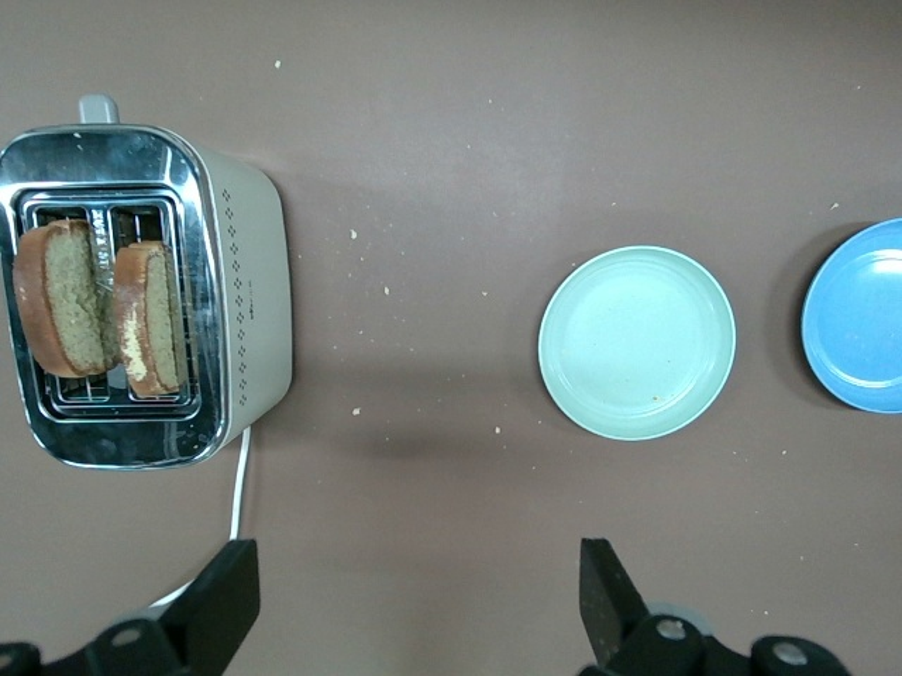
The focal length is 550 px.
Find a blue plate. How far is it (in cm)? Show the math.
Position in the image: (853, 303)
Edges: (851, 237), (851, 404)
Size in the image = 404 - 237 = 167 px
True size: about 17.1 cm
Distance = focal length * true size / size in the image = 550 * 17.1 / 167 = 56.3 cm
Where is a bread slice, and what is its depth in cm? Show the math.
Position in the image: (64, 310)
Edges: (47, 224), (77, 376)
Size in the image = sqrt((77 - 47)^2 + (376 - 224)^2) = 155 px
True size: about 9.9 cm
Distance = focal length * true size / size in the image = 550 * 9.9 / 155 = 35.1 cm
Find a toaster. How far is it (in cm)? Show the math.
Position in the image: (143, 183)
Edges: (132, 126), (163, 467)
Size in the image = sqrt((163 - 132)^2 + (467 - 126)^2) = 342 px
True size: about 24.1 cm
Distance = focal length * true size / size in the image = 550 * 24.1 / 342 = 38.8 cm
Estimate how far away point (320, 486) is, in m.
0.596
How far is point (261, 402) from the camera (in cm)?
47.9
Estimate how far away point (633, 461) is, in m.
0.589
